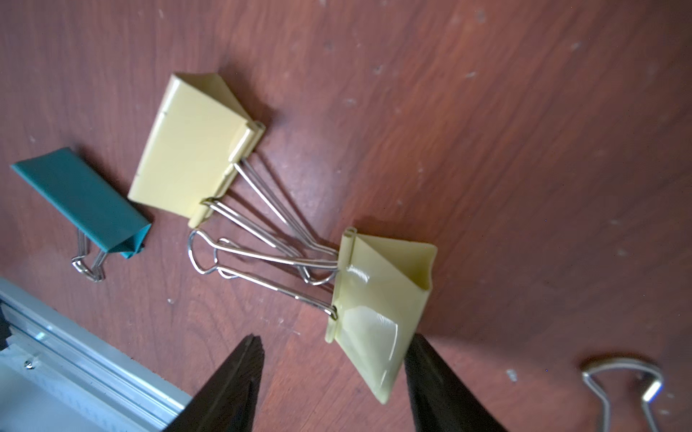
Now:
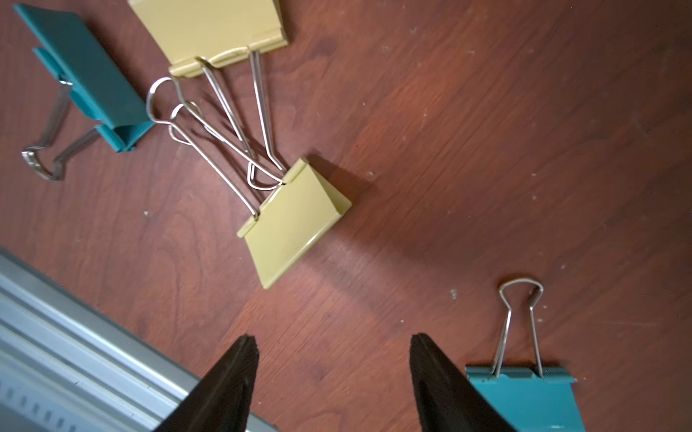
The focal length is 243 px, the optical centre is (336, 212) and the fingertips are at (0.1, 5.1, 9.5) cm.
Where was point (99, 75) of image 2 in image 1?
[97, 210]
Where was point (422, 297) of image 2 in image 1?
[468, 378]
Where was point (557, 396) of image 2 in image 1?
out of view
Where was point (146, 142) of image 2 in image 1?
[150, 242]
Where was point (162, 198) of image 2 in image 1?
[177, 287]
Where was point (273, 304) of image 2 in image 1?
[299, 377]
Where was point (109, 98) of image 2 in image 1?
[107, 228]
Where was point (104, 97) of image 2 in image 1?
[103, 229]
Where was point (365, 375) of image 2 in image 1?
out of view
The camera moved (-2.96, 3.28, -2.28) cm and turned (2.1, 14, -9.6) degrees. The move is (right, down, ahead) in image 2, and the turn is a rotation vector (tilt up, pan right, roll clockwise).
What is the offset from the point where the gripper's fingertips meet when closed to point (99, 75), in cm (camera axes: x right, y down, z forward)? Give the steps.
Match in image 1: (97, 210)
Lens distortion: small
Corrected for the turn = (97, 210) rotated by (-2.1, -14, 9.6) degrees = (-54, 160)
Parallax in x = -54 - 99 = -153 px
Pixels from centre = -54 - 336 = -390 px
Depth = (focal length × move right - pixels from centre × move ahead) / parallax = (243 × (-2.96) - (-390) × (-2.28)) / (-153) = (-719.28 - 889.2) / (-153) = -1608.48 / (-153) = 10.5 cm
Right of the camera ≈ -10.3 cm
Down from the camera ≈ -5.6 cm
Offset = (right, down, depth) - fingertips = (-10.3, -5.6, 10.5) - (0.1, 5.1, 9.5) = (-10.4, -10.7, 1.0) cm
Between the fingers? no
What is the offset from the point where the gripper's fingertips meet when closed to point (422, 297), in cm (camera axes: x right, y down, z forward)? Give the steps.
Match in image 1: (468, 378)
Lens distortion: small
Corrected for the turn = (468, 378) rotated by (-2.1, -14, 9.6) degrees = (374, 391)
Parallax in y = 391 - 297 = 94 px
Pixels from centre = 391 - 212 = 179 px
Depth = (focal length × move down - pixels from centre × move ahead) / parallax = (243 × 3.28 - 179 × (-2.28)) / 94 = (797.04 - (-408.12)) / 94 = 1205.16 / 94 = 12.8 cm
Right of the camera ≈ 4.6 cm
Down from the camera ≈ 4.2 cm
Offset = (right, down, depth) - fingertips = (4.6, 4.2, 12.8) - (0.1, 5.1, 9.5) = (4.5, -0.9, 3.3) cm
Between the fingers? no
